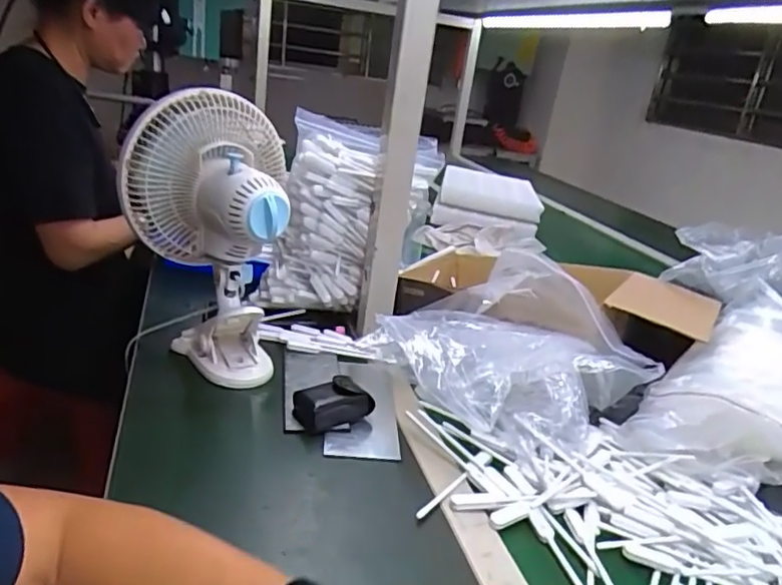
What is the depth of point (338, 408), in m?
0.64
